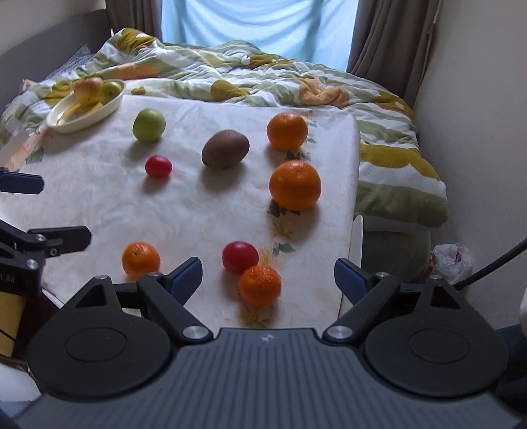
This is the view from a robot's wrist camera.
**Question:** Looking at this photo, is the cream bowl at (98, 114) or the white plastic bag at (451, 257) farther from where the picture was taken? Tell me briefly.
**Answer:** Probably the white plastic bag.

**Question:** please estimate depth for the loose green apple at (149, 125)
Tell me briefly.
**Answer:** Around 312 millimeters.

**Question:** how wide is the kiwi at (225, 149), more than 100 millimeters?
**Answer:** No

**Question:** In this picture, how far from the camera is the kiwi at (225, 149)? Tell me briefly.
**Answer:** 285 millimeters.

